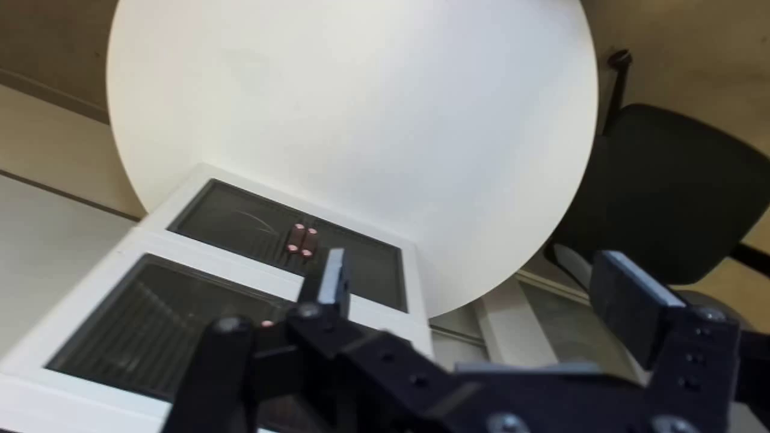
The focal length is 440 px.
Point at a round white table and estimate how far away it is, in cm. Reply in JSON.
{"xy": [361, 89], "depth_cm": 80.0}
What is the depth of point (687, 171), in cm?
110.9
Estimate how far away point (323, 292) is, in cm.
12.6
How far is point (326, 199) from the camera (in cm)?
90.1
